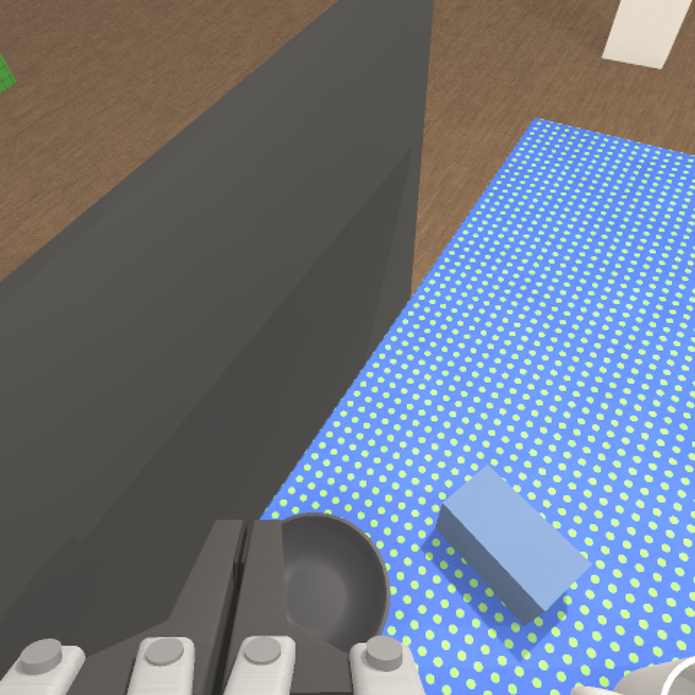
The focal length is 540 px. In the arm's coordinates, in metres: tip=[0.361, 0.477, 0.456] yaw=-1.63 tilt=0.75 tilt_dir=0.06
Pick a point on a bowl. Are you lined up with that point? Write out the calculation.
Bowl: pixel (333, 579)
Going straight down, the gripper lands at: (343, 681)
Offset right in the image ≈ -0.004 m
Offset up in the image ≈ 0.074 m
Image right, in the arm's axes = (cos(yaw), sin(yaw)) = (cos(-1.63), sin(-1.63)) = (-0.059, -0.998)
Image up, in the arm's axes = (-sin(yaw), cos(yaw)) = (0.998, -0.059)
Move = offset right × image right + offset up × image up = -0.004 × (-0.059, -0.998) + 0.074 × (0.998, -0.059) = (0.074, 0.000) m
Target = tip + move = (0.361, 0.477) + (0.074, 0.000) = (0.435, 0.477) m
Length of the move = √(0.074² + 0.000²) = 0.074 m
Lined up (within 0.02 m)? 0.074 ≥ 0.02, so no
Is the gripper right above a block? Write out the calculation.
Block: pixel (510, 545)
Going straight down, the gripper lands at: (343, 681)
Offset right in the image ≈ 0.132 m
Offset up in the image ≈ 0.080 m
Image right, in the arm's axes = (cos(yaw), sin(yaw)) = (cos(-1.63), sin(-1.63)) = (-0.059, -0.998)
Image up, in the arm's axes = (-sin(yaw), cos(yaw)) = (0.998, -0.059)
Move = offset right × image right + offset up × image up = 0.132 × (-0.059, -0.998) + 0.080 × (0.998, -0.059) = (0.072, -0.136) m
Target = tip + move = (0.361, 0.477) + (0.072, -0.136) = (0.433, 0.341) m
Length of the move = √(0.072² + (-0.136)²) = 0.154 m
Lined up (within 0.02 m)? 0.154 ≥ 0.02, so no
